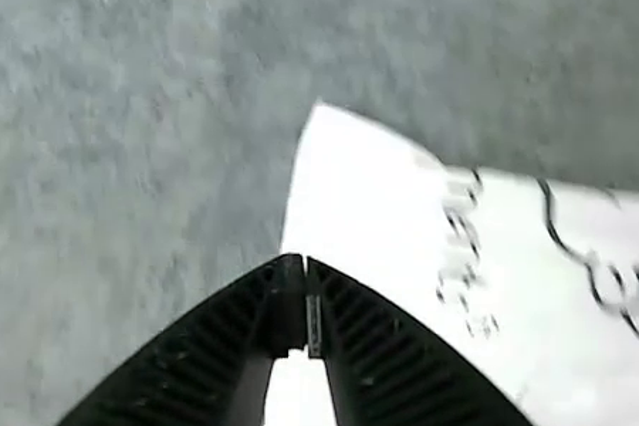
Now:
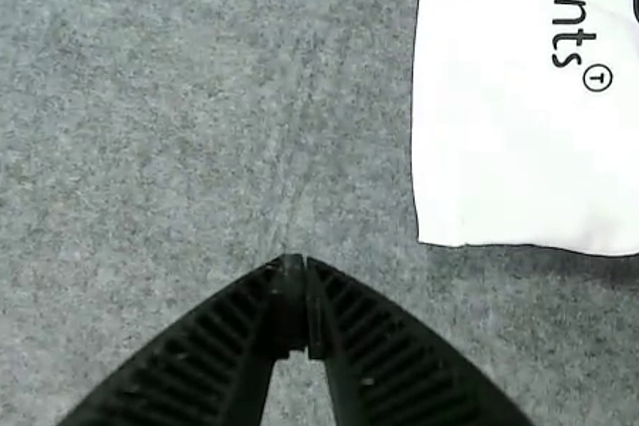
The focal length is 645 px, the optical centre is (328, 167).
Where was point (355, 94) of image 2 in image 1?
hidden
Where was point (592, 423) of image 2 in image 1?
out of view
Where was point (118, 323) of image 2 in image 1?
out of view
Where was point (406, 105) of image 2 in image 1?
hidden
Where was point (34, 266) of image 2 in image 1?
out of view
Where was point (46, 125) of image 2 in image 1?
out of view
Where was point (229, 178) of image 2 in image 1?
out of view
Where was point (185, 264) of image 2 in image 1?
out of view
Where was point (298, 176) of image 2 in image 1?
out of view
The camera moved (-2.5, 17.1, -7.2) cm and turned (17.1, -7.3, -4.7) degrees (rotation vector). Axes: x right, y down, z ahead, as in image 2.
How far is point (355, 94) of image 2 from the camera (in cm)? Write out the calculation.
Match in image 1: hidden, so can't triangulate
Estimated depth ≈ 30.4 cm
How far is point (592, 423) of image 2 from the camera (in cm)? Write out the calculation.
Match in image 1: out of view, so can't triangulate
Estimated depth ≈ 25.8 cm
